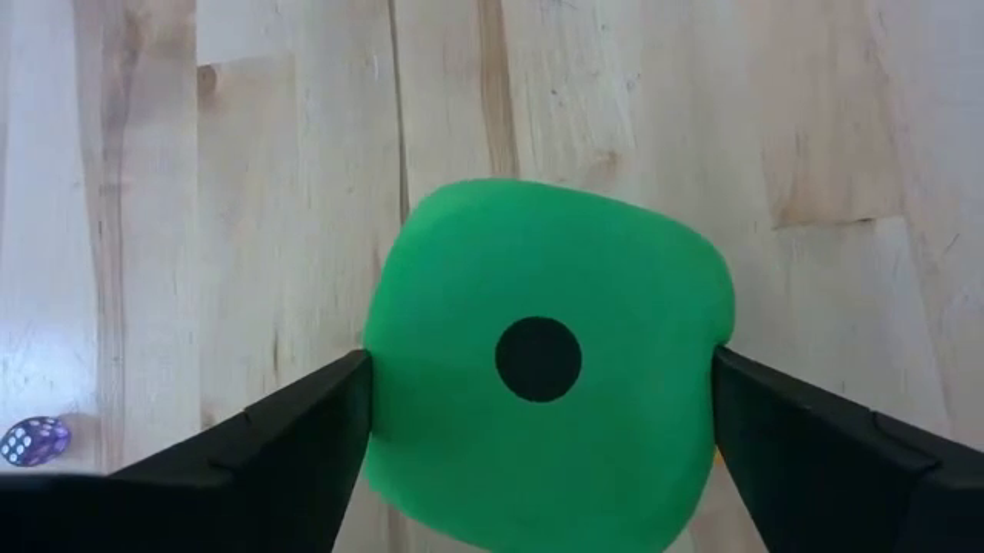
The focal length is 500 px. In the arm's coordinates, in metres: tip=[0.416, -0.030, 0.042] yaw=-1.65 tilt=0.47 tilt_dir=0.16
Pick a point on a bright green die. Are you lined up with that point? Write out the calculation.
Bright green die: at (537, 401)
Going straight down, the gripper lands at: (542, 367)
Gap right in the picture ≈ -0.001 m
Gap up in the picture ≈ -0.005 m
Picture right, in the arm's axes = (cos(yaw), sin(yaw)) = (cos(-1.65), sin(-1.65)) = (-0.079, -0.997)
Picture up, in the arm's axes = (-sin(yaw), cos(yaw)) = (0.997, -0.079)
Move = gap right × picture right + gap up × picture up = -0.001 × (-0.079, -0.997) + (-0.005) × (0.997, -0.079) = (-0.005, 0.001) m
New position = tip + move = (0.416, -0.030) + (-0.005, 0.001) = (0.411, -0.029) m
Length of the move = √((-0.005)² + 0.001²) = 0.005 m
Lined up (within 0.02 m)? 0.005 < 0.02, so yes
